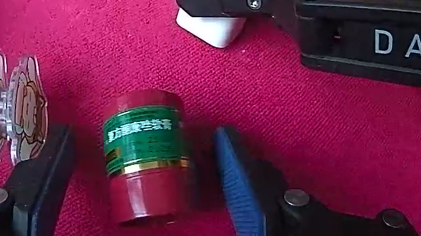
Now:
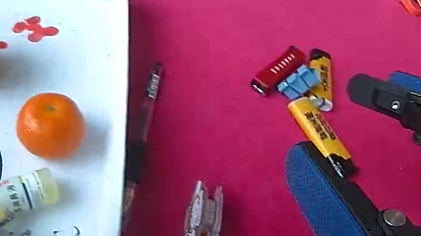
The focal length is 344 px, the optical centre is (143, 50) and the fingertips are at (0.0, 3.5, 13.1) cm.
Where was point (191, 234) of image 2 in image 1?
out of view
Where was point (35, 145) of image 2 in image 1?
out of view
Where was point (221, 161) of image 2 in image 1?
[55, 23]
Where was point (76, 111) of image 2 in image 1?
out of view
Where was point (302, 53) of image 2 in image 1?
out of view
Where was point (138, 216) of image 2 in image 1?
out of view
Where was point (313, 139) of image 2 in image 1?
out of view
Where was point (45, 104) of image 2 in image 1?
out of view
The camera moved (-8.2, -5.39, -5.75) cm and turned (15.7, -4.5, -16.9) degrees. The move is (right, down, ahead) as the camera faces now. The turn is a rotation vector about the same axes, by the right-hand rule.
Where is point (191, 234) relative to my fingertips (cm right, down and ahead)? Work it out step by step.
Same point in image 1: out of view, so can't triangulate
Depth: about 16.6 cm
Right of the camera: about 2.6 cm
Down from the camera: about 10.0 cm
Offset = (right, down, depth) - fingertips = (2.6, 10.0, 16.6) - (0.0, 3.5, 13.1) = (2.6, 6.5, 3.5) cm
Between the fingers? no
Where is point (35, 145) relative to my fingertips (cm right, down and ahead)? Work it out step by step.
Same point in image 1: out of view, so can't triangulate
Depth: about 17.9 cm
Right of the camera: about -6.0 cm
Down from the camera: about 5.3 cm
Offset = (right, down, depth) - fingertips = (-6.0, 5.3, 17.9) - (0.0, 3.5, 13.1) = (-6.0, 1.8, 4.8) cm
Between the fingers? no
